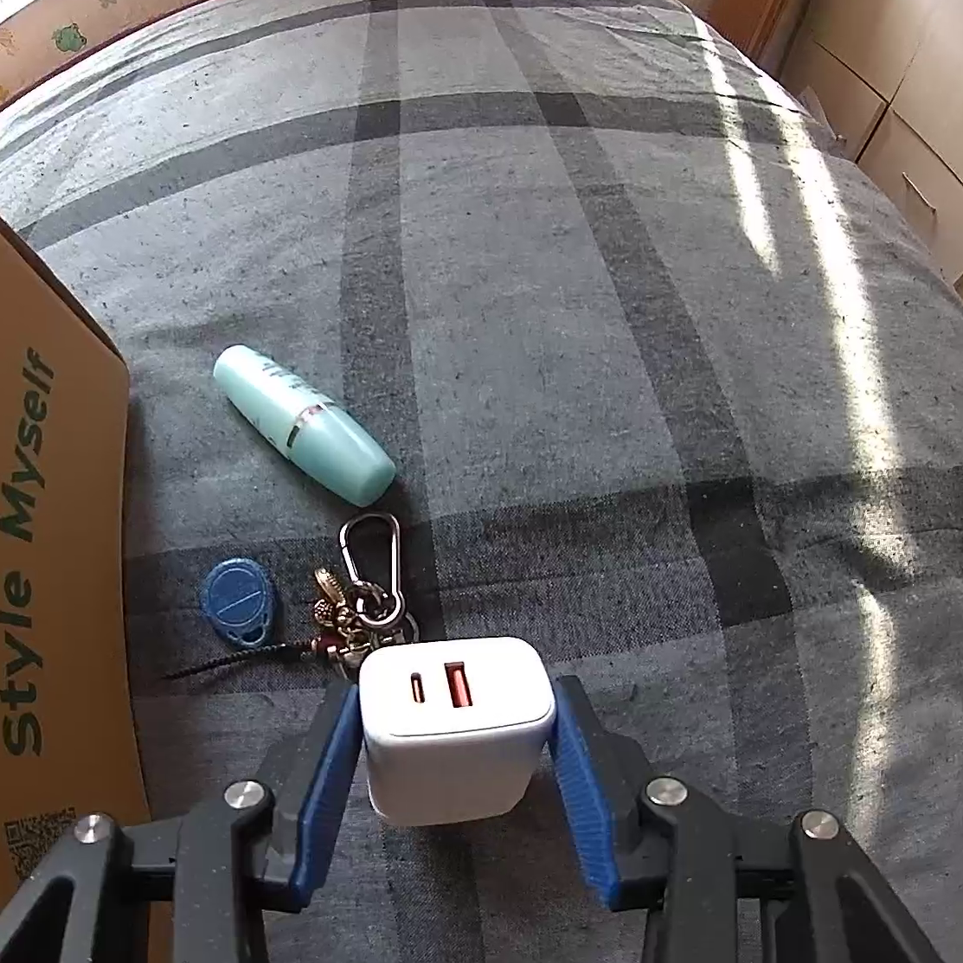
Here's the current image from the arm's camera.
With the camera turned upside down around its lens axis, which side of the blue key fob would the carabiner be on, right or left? left
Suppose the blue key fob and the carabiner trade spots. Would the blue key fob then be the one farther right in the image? yes
